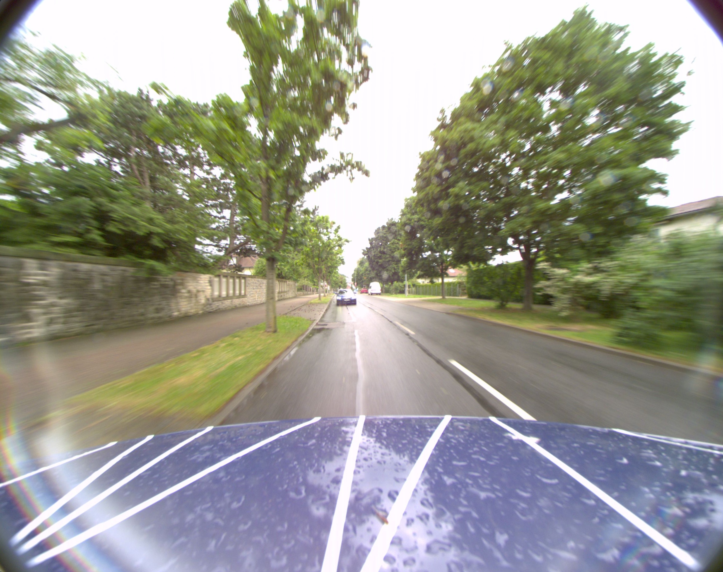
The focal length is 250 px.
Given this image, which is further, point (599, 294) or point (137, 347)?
point (599, 294)

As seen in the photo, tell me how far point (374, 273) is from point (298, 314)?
4147 centimetres

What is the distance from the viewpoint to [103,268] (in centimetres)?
723

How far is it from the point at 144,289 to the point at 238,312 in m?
6.22

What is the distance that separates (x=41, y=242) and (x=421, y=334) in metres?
11.2

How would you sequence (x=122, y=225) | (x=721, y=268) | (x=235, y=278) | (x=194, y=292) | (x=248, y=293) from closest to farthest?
(x=721, y=268) < (x=122, y=225) < (x=194, y=292) < (x=235, y=278) < (x=248, y=293)

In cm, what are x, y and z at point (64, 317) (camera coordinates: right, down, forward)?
(-729, 71, 619)

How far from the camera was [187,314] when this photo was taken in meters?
11.0

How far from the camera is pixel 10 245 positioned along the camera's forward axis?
6385 millimetres

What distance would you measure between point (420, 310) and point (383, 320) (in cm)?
473

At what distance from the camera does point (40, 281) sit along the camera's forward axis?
5728 millimetres

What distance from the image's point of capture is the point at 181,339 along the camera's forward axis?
7143mm

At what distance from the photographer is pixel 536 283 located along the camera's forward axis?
1284cm

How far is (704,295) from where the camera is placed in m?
3.93

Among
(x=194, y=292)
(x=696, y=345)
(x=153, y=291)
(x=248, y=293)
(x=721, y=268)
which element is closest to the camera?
(x=721, y=268)

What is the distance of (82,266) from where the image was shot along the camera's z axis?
662 centimetres

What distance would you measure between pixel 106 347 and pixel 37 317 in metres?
1.38

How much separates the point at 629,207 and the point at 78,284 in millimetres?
15324

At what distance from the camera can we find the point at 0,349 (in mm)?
5033

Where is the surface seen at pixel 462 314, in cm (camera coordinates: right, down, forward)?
(503, 132, 1280)

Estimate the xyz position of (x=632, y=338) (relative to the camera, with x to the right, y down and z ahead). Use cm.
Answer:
(549, 100, 518)

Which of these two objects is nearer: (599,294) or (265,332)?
(265,332)

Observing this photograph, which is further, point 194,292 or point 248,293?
point 248,293
